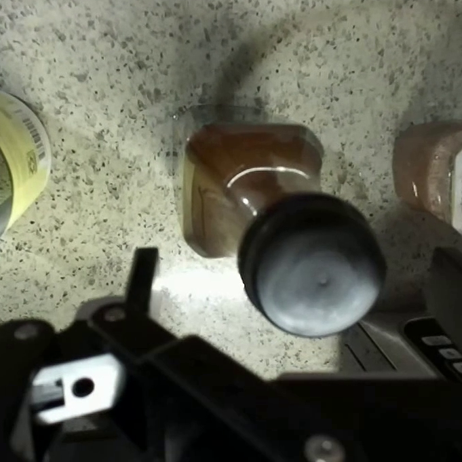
<question>Check whether the dark cap near 311,262 measures more than 50 millimeters from side to side. (Y/N)</question>
<answer>N</answer>
<question>What's the distance from my viewpoint to the dark cap near 311,262?</question>
<answer>Around 140 millimeters.</answer>
